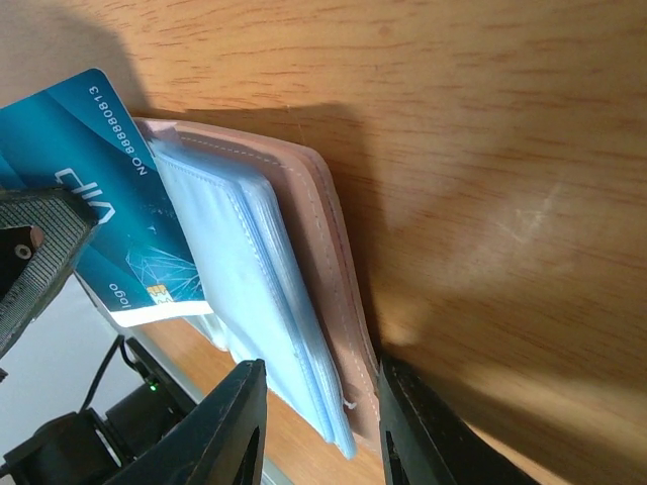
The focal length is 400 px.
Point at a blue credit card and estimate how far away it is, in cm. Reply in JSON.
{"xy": [73, 136], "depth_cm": 11.6}
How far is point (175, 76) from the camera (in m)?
0.10
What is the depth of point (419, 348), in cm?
8.4
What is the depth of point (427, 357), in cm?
8.4
